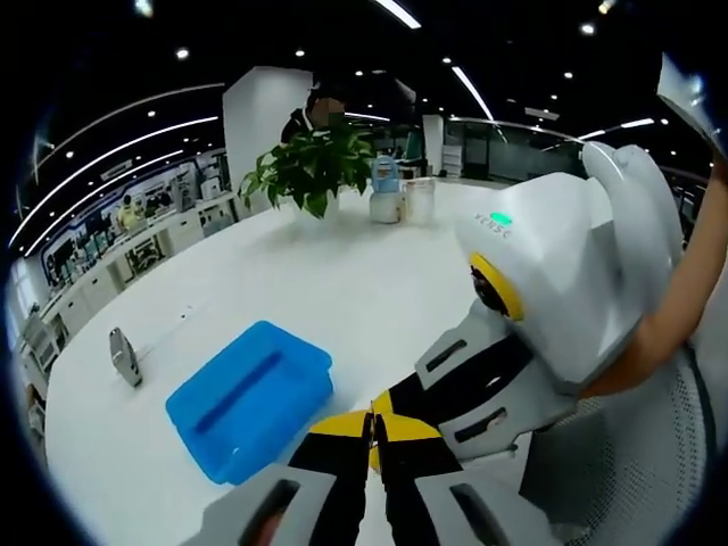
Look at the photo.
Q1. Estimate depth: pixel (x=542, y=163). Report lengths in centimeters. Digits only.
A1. 355.8

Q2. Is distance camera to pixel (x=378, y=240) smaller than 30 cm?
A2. nope

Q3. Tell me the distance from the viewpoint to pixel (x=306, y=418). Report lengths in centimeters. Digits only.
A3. 21.0

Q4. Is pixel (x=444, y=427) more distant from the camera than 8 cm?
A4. yep

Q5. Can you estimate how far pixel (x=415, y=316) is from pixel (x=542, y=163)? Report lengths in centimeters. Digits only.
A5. 539.9

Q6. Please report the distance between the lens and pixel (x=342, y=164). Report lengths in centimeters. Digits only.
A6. 54.0

